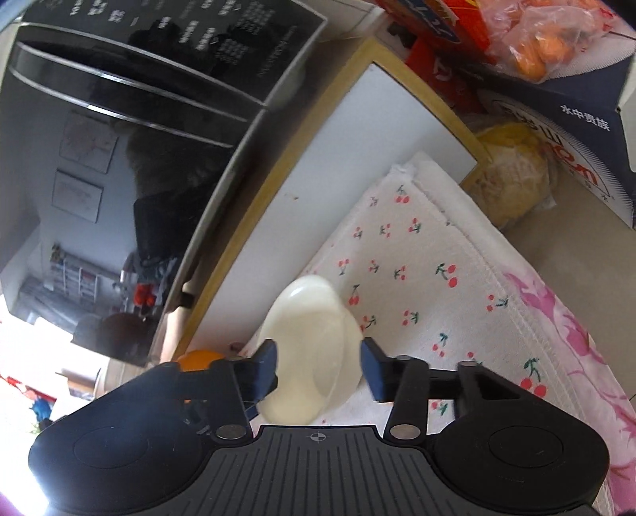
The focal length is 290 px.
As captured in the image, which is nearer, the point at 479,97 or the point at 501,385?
the point at 501,385

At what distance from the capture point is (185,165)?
0.644ft

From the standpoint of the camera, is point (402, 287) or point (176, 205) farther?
point (176, 205)

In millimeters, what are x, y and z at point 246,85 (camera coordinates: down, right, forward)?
(-124, -47, 162)

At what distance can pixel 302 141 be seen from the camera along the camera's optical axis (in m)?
0.243

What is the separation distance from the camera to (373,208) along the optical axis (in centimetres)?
24.3

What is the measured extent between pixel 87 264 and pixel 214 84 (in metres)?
0.213

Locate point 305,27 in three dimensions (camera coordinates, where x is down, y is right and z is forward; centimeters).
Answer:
(-15.7, -0.9, 14.1)

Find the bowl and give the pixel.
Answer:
(310,341)

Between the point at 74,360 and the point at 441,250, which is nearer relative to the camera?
the point at 441,250

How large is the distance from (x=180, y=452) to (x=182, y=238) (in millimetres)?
222

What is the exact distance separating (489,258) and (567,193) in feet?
1.283

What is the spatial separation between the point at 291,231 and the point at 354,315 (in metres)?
0.118

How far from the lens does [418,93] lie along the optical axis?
0.222 meters

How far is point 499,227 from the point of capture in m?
0.401

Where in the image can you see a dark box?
(564, 119)

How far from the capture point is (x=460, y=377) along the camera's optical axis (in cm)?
7.7

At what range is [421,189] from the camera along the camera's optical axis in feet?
0.641

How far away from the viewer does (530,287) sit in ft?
0.398
